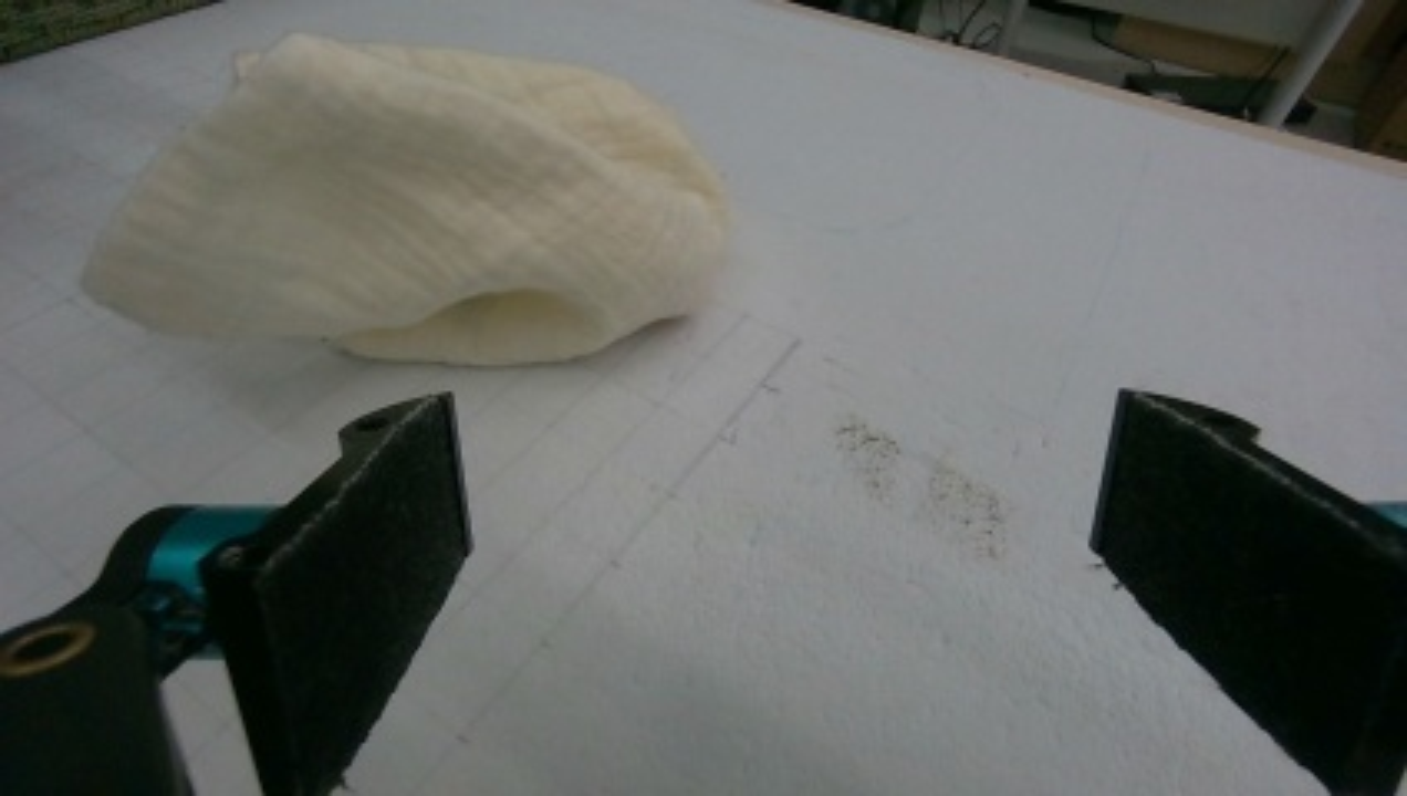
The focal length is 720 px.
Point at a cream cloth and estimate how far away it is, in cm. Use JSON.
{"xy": [443, 207], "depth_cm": 17.0}
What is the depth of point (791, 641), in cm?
15.8
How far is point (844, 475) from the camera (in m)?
0.19
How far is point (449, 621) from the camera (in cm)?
15.7
